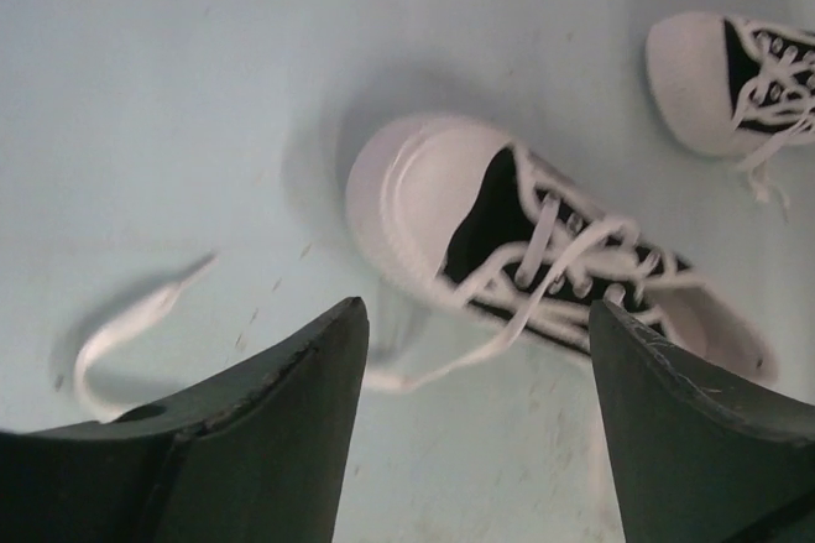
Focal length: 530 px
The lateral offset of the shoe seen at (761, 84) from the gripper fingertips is 20.1 cm to the right.
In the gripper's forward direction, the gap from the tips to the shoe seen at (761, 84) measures 24.4 cm.
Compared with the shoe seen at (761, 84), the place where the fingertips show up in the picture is lower.
